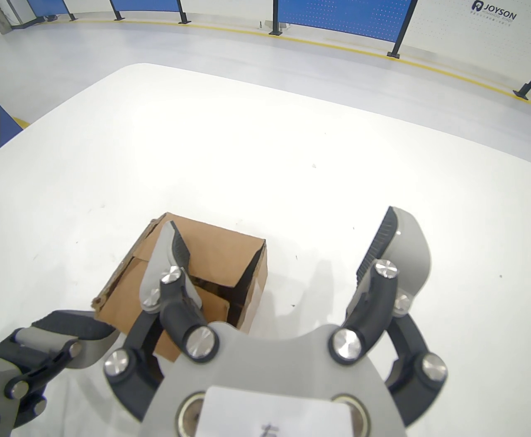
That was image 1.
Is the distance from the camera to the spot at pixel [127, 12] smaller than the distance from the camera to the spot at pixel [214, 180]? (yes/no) No
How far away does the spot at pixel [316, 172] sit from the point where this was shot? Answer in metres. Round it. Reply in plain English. Its depth is about 0.3 meters.
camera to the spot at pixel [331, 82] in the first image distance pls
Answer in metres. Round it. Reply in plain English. Around 1.9 meters.
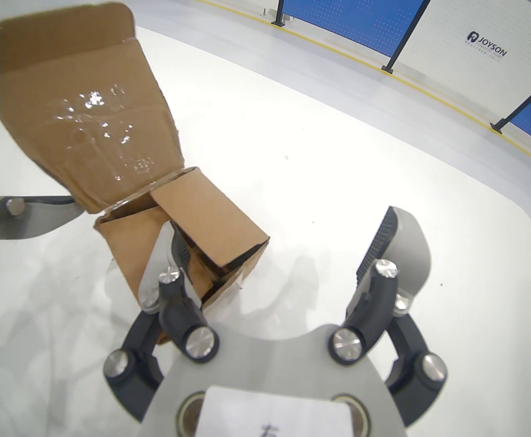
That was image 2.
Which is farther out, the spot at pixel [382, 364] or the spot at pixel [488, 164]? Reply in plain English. It's the spot at pixel [488, 164].
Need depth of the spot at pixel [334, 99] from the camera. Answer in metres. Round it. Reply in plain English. About 1.8 meters.
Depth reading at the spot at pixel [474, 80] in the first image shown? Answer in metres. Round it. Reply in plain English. The camera is 2.1 meters from the spot at pixel [474, 80] in the first image shown.
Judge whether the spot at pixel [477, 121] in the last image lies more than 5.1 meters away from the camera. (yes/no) No
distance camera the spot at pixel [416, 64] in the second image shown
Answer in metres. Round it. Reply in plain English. About 2.2 meters from the camera.
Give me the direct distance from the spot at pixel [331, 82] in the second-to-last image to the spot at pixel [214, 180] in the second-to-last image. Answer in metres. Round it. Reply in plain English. Just about 2.1 meters.
